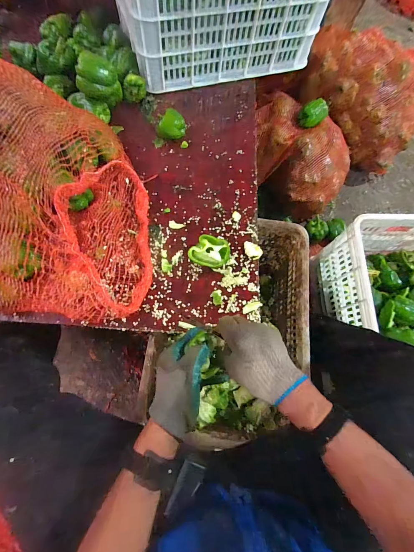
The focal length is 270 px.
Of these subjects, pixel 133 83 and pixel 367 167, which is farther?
pixel 367 167

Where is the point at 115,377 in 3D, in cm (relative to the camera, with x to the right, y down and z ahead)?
(-26.9, 29.9, 81.2)

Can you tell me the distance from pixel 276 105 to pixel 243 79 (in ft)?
0.491

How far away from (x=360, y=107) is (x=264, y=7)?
17.52 inches

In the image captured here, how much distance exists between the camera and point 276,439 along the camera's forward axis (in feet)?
1.476

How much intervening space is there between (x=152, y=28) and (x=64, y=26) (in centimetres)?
32.1

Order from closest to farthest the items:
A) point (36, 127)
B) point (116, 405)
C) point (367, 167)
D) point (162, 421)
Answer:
point (162, 421) → point (36, 127) → point (116, 405) → point (367, 167)

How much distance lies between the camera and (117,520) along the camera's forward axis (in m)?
0.315

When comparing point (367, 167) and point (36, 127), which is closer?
point (36, 127)

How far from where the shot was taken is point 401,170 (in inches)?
41.43

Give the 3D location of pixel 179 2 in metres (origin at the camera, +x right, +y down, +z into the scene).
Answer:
(-0.059, -0.594, 0.597)

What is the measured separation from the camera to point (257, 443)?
0.447 metres

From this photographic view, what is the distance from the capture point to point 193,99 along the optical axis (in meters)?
0.772

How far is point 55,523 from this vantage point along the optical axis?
39.0cm

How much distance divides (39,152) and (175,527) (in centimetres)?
65.7

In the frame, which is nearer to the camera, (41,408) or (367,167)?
(41,408)

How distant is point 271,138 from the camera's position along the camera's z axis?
85.0cm

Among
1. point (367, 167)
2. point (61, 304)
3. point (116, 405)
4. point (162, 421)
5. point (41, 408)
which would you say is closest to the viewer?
point (162, 421)

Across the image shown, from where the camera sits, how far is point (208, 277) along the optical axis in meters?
0.571

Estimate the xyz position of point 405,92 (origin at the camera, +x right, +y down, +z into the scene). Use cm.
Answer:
(63.4, -58.3, 87.6)

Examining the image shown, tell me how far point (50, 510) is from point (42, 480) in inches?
1.68

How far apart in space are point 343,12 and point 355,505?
153.7cm

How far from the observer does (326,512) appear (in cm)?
39.5
